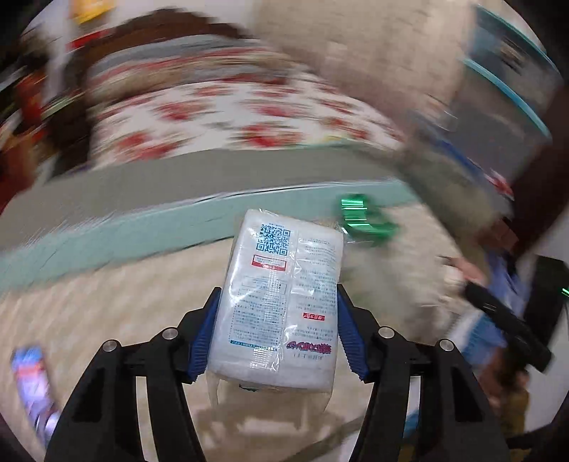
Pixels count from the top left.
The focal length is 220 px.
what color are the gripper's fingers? the gripper's fingers are black.
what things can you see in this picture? there's a plastic-wrapped pack held in a black gripper, a bed with a floral cover, a pale surface and a small green item, plus some blurry things at the sides.
For my depth test, please say which of the white plastic-wrapped tissue pack at column 281, row 302 and pixel column 153, row 309 is the farther object. Tell me briefly. Pixel column 153, row 309 lies farther out.
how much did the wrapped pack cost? can't tell from the photo
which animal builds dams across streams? a beaver
How far back from pixel column 202, row 322 is the point at column 107, row 306 along the optical axis? Use m. Tell me briefly. Something like 0.107 m.
